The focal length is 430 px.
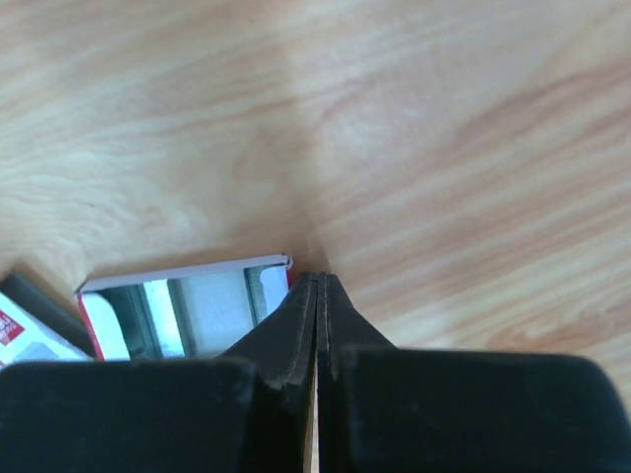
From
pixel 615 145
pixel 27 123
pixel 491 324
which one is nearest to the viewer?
pixel 27 123

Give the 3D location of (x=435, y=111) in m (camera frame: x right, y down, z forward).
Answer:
(0.037, -0.039, 0.133)

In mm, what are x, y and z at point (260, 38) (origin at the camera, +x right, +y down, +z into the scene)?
(-15, -55, 121)

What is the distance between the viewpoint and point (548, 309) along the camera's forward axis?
0.548 ft

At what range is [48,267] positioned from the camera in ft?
0.460

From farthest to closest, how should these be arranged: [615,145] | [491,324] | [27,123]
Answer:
[491,324]
[615,145]
[27,123]

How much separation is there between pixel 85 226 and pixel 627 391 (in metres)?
0.228

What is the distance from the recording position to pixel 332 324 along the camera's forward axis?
0.097 m

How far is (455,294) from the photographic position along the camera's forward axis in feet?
0.525

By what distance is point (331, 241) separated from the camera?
147mm

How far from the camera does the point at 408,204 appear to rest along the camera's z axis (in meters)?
0.144

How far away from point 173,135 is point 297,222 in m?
0.047

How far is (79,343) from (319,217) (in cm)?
9.4

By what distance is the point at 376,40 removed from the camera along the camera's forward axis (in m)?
0.124

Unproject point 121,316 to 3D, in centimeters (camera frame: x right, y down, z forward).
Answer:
(-6.3, 2.6, 14.1)

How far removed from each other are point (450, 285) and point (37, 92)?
145 millimetres

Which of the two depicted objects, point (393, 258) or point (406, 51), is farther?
point (393, 258)

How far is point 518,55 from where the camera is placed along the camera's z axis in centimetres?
12.9

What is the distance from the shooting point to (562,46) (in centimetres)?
13.0

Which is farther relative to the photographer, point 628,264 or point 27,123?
point 628,264

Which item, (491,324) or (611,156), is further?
(491,324)

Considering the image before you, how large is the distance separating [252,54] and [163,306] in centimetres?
8.3
